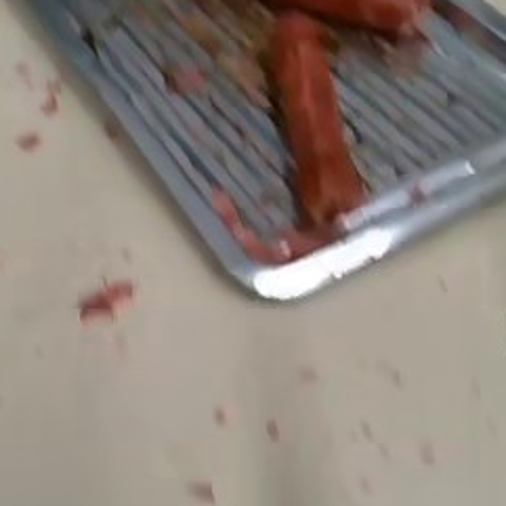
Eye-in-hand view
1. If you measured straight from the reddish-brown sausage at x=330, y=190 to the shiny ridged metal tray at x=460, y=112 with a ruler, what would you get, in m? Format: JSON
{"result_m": 0.068}
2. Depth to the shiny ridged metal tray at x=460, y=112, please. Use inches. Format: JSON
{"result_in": 10.7}
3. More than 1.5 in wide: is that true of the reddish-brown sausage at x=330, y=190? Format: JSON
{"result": false}
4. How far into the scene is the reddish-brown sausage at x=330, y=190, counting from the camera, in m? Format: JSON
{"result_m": 0.235}
